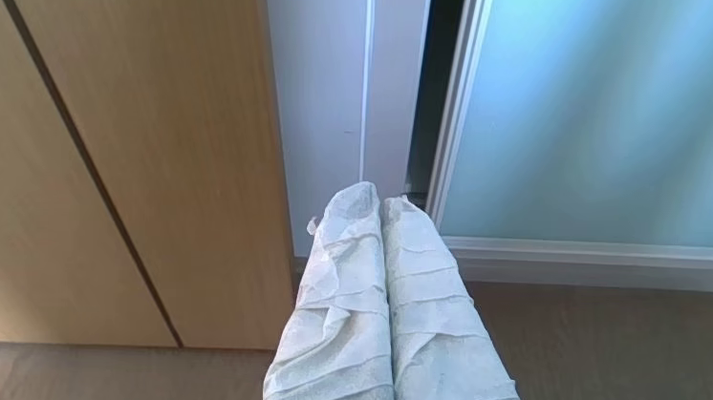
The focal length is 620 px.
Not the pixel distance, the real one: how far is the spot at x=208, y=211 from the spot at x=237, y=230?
38 millimetres
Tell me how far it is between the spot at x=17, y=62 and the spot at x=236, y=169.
About 174 millimetres apart.
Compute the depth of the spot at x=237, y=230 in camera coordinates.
That's 573 millimetres.
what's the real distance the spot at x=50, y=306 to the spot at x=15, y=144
284 millimetres or so.
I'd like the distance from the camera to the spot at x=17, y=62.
That's 409 millimetres.
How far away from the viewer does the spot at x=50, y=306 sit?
686 millimetres.
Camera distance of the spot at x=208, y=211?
Depth: 547 millimetres.
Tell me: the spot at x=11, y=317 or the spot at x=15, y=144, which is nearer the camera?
The spot at x=15, y=144 is in front.
